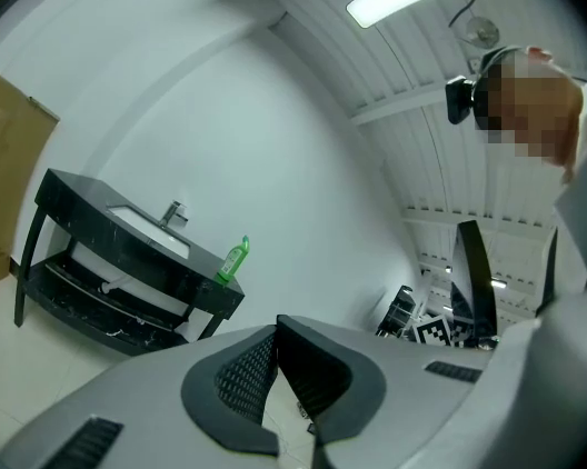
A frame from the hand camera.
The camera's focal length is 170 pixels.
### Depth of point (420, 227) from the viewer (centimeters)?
Maybe 264.6 cm.

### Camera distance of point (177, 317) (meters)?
Roughly 0.863 m from the viewpoint.

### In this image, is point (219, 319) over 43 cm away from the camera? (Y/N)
Y

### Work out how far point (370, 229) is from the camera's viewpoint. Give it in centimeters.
That's 198.3 cm.

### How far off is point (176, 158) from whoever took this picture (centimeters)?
That's 83.2 cm.

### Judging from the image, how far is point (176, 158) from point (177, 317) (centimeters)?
Straight line: 101.3 cm.

